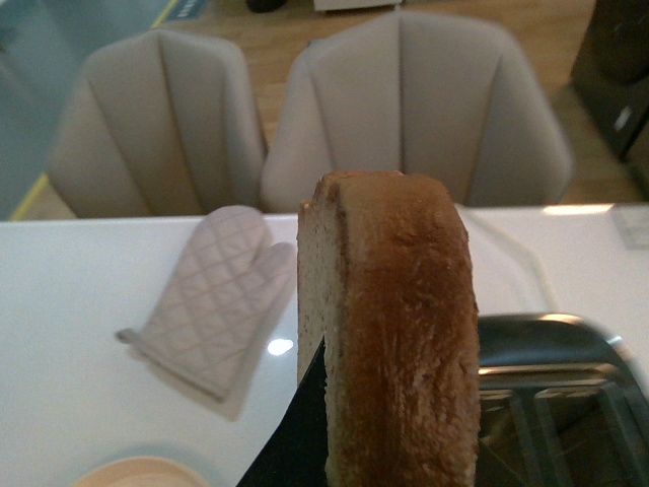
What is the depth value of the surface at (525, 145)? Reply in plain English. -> Around 63.3cm.
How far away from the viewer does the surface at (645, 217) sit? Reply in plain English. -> 54.6cm from the camera.
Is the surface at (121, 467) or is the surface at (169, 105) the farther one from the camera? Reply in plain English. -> The farther one is the surface at (169, 105).
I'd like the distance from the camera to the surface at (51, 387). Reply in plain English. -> It's about 49.6cm away.
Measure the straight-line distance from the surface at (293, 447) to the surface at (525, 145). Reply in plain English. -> Looks like 68.4cm.
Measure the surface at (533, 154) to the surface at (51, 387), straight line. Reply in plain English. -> It's about 75.1cm.
